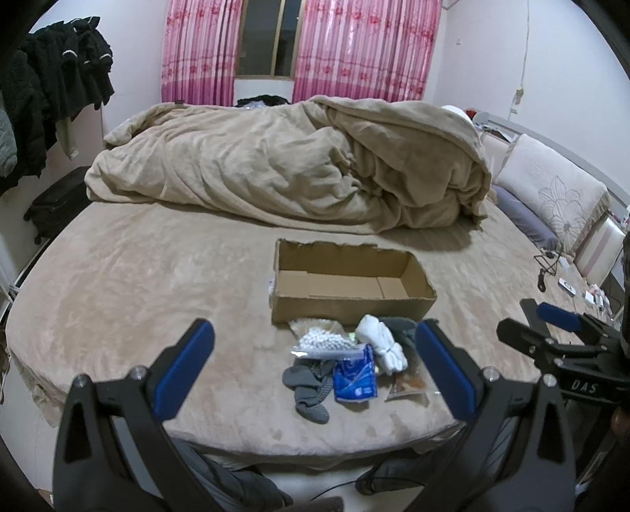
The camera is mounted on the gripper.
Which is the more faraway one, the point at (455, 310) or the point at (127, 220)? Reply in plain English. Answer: The point at (127, 220) is further away.
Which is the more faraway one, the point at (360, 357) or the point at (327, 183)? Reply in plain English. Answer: The point at (327, 183) is further away.
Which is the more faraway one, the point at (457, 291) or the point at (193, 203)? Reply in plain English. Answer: The point at (193, 203) is further away.
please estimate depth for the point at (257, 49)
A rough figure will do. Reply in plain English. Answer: Around 198 centimeters.
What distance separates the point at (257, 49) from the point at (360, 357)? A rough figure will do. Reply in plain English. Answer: I get 308 centimeters.
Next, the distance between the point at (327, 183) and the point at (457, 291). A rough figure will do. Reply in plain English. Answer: approx 38 centimeters
